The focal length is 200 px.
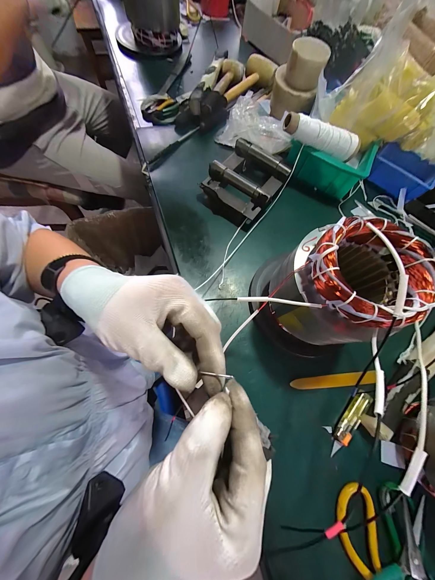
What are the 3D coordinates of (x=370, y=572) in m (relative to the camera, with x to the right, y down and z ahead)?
(0.189, 0.349, 0.245)

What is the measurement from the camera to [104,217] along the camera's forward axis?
0.739m

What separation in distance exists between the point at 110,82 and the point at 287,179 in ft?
5.227

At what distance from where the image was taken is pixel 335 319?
0.769 feet

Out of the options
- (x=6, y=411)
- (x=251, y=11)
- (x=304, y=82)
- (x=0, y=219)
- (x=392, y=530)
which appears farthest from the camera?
(x=251, y=11)

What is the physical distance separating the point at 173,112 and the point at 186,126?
0.063m

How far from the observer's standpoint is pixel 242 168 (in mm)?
461

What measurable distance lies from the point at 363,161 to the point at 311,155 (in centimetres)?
13.0

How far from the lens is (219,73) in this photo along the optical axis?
1.765 feet

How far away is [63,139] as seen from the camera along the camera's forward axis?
65.3 cm

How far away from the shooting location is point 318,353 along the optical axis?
0.336 metres

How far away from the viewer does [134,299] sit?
0.153 metres

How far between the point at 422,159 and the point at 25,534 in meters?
0.847

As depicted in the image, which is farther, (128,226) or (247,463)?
(128,226)

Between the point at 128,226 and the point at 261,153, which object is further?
the point at 128,226

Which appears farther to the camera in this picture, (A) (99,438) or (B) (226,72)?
(B) (226,72)

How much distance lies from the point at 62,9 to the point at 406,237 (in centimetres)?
83.5

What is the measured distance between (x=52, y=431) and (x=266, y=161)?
0.550m

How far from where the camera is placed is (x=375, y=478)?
0.286m

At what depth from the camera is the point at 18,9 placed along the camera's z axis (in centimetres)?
41.7

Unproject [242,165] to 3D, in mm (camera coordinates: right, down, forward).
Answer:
(58, -286, 456)

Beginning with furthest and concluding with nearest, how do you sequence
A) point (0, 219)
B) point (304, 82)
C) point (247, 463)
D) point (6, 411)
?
1. point (304, 82)
2. point (0, 219)
3. point (6, 411)
4. point (247, 463)

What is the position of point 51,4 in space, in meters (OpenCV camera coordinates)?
(-0.357, -0.611, 0.425)
